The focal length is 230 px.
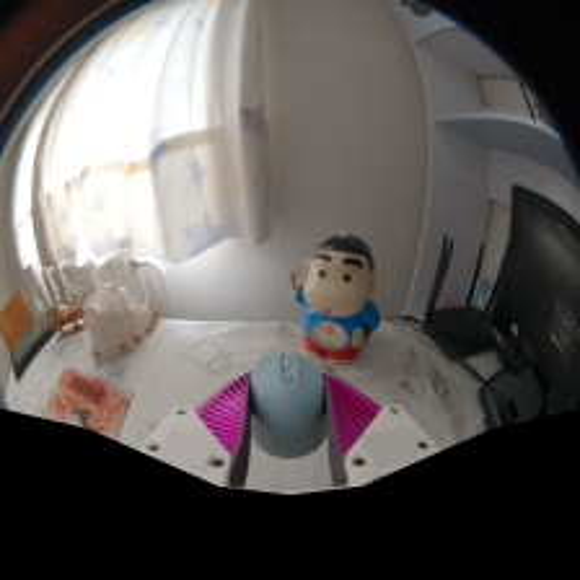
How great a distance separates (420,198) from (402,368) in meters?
0.487

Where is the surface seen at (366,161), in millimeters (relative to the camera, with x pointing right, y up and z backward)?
(206, 345, -520)

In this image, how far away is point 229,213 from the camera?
23.30 inches

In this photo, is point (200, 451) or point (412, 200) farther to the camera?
point (412, 200)

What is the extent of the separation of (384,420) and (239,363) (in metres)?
0.351

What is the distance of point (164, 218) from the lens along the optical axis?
474 millimetres

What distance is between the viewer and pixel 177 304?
77.1 centimetres

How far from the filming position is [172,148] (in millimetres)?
398

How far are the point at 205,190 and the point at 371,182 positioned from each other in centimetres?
44.6

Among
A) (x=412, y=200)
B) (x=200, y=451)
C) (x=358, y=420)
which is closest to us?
(x=200, y=451)

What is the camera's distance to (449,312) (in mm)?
452

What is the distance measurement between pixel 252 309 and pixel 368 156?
0.606 metres

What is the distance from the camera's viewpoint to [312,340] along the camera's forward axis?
0.398 metres

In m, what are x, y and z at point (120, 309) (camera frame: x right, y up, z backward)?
(-0.360, -0.043, -0.377)

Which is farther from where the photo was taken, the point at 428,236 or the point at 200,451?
the point at 428,236

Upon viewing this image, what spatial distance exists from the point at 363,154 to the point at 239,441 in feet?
2.122

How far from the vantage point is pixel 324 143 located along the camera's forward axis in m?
0.505

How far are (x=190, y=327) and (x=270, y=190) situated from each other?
15.40 inches

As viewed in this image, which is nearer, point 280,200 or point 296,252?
point 280,200

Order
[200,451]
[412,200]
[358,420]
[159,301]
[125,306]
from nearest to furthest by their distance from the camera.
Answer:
[200,451]
[358,420]
[125,306]
[412,200]
[159,301]

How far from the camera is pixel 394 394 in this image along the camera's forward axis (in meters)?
0.323

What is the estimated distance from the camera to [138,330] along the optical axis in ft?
1.387

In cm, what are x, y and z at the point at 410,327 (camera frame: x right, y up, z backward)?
(27.9, -8.9, -46.9)
